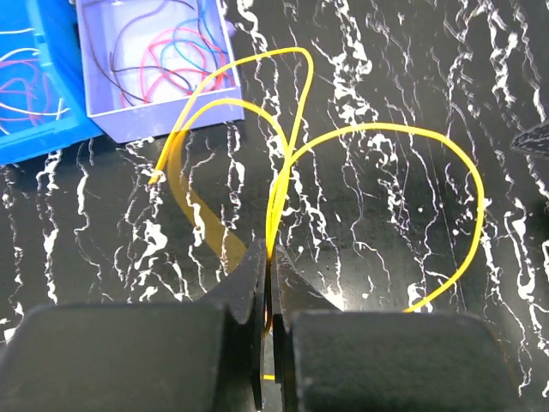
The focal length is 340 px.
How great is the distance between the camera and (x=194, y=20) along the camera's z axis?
46.6cm

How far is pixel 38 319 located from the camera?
3.4 centimetres

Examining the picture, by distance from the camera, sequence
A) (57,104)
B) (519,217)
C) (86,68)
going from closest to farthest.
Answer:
(86,68)
(519,217)
(57,104)

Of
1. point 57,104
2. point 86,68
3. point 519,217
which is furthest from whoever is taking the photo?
point 57,104

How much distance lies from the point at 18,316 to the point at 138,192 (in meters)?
0.191

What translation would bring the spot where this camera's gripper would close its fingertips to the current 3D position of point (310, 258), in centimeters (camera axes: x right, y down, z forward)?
(4.3, 3.9, 24.4)

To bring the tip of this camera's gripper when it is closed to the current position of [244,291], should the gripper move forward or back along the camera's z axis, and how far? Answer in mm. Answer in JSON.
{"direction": "back", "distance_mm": 58}

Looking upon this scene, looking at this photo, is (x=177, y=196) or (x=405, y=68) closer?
(x=177, y=196)

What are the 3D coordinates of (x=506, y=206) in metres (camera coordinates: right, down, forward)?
(0.286, -0.003, 0.410)

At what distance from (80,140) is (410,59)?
1.459ft

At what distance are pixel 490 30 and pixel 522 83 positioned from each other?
0.301ft

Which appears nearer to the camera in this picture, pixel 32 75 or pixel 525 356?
pixel 525 356

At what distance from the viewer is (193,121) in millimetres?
410

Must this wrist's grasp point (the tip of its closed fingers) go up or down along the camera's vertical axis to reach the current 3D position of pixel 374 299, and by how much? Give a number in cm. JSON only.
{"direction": "down", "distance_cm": 8.5}

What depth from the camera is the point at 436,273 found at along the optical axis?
15.35 inches

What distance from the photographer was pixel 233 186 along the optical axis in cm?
41.3

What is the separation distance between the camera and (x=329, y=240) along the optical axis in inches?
15.68

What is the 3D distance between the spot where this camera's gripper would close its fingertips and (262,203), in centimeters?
26.1

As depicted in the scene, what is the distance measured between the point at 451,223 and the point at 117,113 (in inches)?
16.02

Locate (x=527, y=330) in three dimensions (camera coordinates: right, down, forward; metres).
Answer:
(0.285, 0.137, 0.375)

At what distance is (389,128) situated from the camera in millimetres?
434

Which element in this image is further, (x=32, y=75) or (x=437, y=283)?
(x=32, y=75)

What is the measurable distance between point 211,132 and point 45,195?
0.716ft

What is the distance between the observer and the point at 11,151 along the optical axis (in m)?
0.378

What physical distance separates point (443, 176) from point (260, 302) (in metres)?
0.400

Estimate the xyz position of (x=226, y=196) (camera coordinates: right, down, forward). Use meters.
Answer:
(-0.061, -0.016, 0.411)

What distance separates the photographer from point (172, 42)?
0.457m
